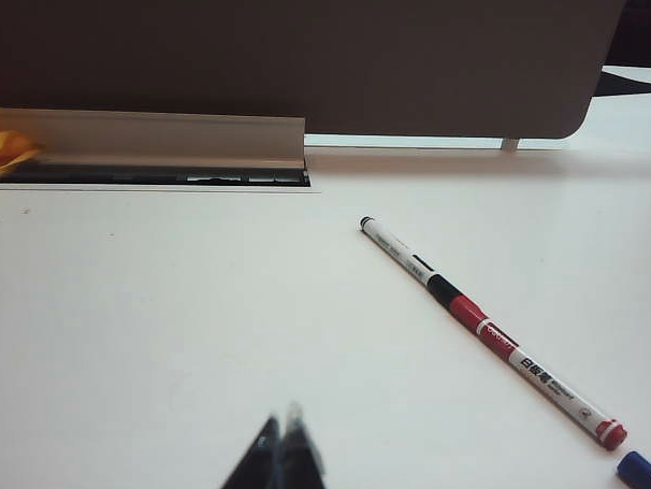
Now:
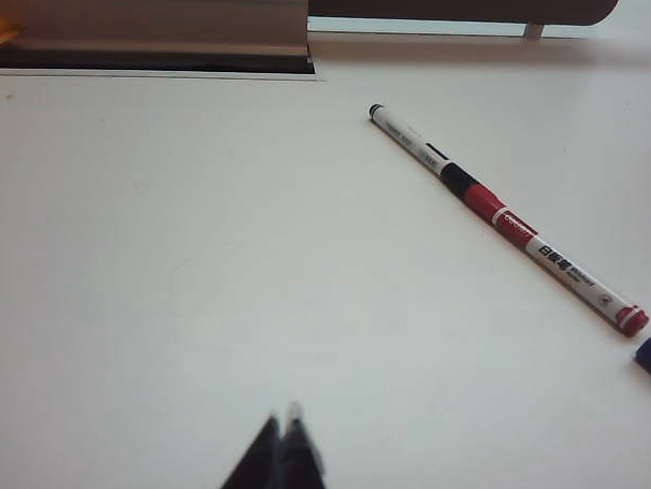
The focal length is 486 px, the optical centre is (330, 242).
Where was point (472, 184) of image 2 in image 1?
[456, 295]
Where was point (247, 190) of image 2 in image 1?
[245, 302]
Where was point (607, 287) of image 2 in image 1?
[586, 400]
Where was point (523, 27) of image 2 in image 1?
[501, 141]
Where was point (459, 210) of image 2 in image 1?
[444, 320]
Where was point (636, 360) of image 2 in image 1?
[618, 475]
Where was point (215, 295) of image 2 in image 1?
[210, 410]
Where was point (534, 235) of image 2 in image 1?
[516, 348]
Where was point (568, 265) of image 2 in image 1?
[549, 378]
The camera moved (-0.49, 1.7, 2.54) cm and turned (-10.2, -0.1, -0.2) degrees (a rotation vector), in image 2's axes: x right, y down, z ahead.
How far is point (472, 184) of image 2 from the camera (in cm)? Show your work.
Same point in image 1: (456, 295)
Lens distortion: small
With the camera's turn undone = (456, 295) rotated by (10.2, 0.1, 0.2) degrees = (456, 209)
Parallax in y = 209 - 184 = 25 px
Pixels from centre = 209 - 242 = -33 px
Depth = (focal length · move down - pixels from centre · move ahead) / parallax = (486 · 1.7 - (-33) · 2.54) / 25 = (826.2 - (-83.82)) / 25 = 910.02 / 25 = 36.4 cm
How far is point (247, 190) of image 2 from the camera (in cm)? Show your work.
Same point in image 1: (245, 302)
Lens distortion: small
With the camera's turn undone = (245, 302) rotated by (10.2, 0.1, 0.2) degrees = (246, 215)
Parallax in y = 215 - 190 = 25 px
Pixels from centre = 215 - 242 = -27 px
Depth = (focal length · move down - pixels from centre · move ahead) / parallax = (486 · 1.7 - (-27) · 2.54) / 25 = (826.2 - (-68.58)) / 25 = 894.78 / 25 = 35.8 cm
